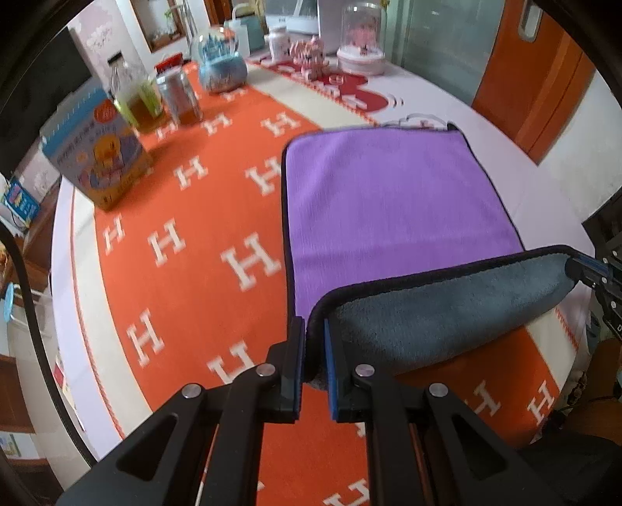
**Question:** the depth at the spot at pixel [222, 346] (cm)?
**Answer:** 20

**Question:** What's the z-distance of the towel at [396, 198] from the camera (cm)?
**Answer:** 24

**Question:** Give me the range from the camera to the spot at pixel [341, 361]. Report lengths in cm.
**Answer:** 8

**Question:** how far is it the towel at [396, 198] to the spot at pixel [222, 346]
Report lengths in cm.
**Answer:** 23

